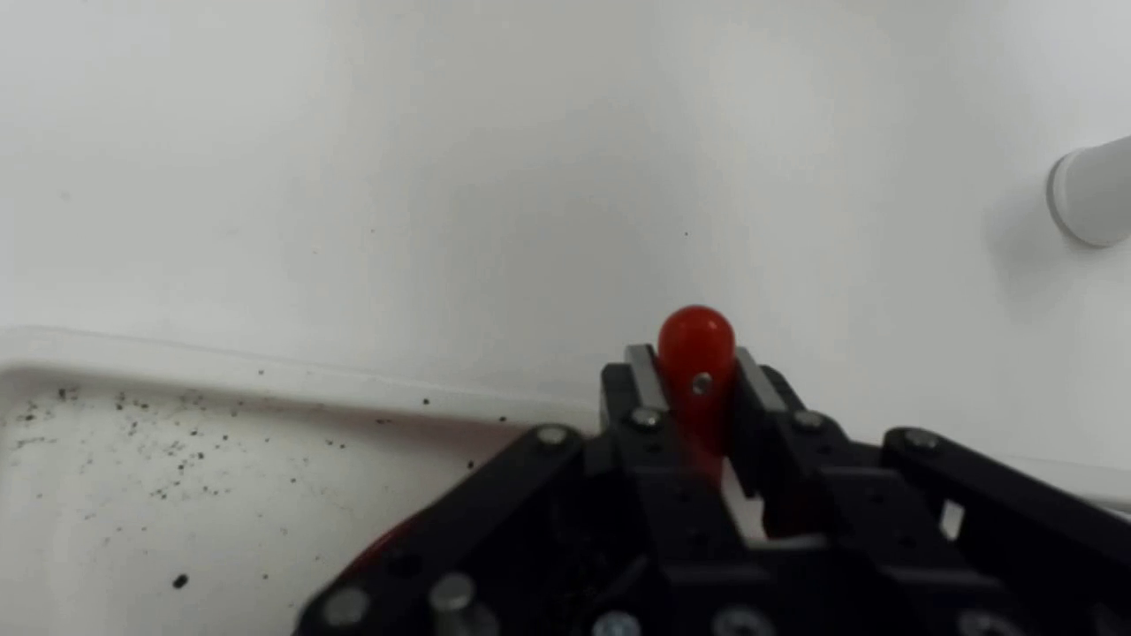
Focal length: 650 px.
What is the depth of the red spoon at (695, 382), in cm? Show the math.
Actual size ≈ 3.4 cm
Endpoints: (692, 443), (699, 305)
Apparent size = √((699 - 692)² + (443 - 305)²) = 138 px
Depth = focal length × actual size / apparent size = 650 × 3.4 / 138 = 16.0 cm
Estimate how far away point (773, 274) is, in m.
0.26
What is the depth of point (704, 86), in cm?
27.1
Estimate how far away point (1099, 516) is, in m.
0.10
